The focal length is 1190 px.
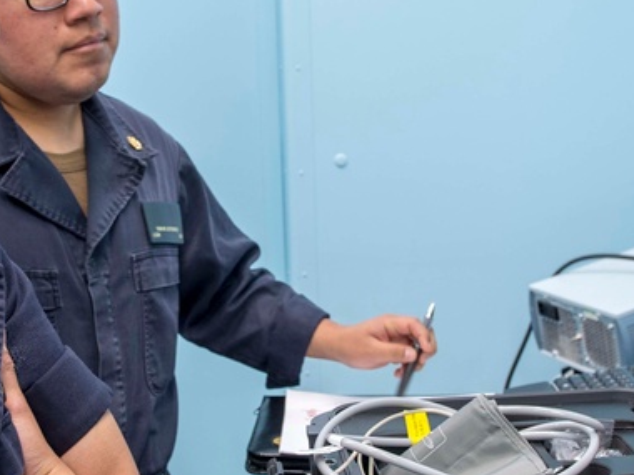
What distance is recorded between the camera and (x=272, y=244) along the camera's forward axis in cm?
272

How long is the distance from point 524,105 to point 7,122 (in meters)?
1.10

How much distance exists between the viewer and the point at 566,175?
94.7 inches

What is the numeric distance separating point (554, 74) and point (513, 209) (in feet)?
0.93

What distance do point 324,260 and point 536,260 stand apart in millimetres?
438

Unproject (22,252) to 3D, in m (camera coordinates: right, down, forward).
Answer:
(-0.41, 0.02, 1.68)

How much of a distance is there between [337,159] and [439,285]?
0.34 m

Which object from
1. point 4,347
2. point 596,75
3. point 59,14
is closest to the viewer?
point 4,347

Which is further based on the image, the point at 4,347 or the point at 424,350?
the point at 424,350

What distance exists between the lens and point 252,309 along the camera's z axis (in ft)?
6.36

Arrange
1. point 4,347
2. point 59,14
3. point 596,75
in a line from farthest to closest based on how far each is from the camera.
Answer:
point 596,75, point 59,14, point 4,347

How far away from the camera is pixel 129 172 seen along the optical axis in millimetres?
1796

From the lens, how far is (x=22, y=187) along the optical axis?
1.68m

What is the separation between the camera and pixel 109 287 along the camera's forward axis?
173 cm

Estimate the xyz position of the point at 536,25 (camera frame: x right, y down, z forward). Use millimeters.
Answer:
(436, -420, 2363)

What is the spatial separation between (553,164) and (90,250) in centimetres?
107

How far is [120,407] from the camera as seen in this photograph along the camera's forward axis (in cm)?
171

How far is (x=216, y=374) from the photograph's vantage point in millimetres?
2756

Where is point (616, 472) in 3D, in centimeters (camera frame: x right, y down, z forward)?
(30, 24, 119)

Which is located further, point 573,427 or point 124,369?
point 124,369

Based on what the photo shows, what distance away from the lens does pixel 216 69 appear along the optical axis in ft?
8.71

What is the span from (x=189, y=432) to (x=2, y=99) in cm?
123

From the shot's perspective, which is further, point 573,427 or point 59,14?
point 59,14
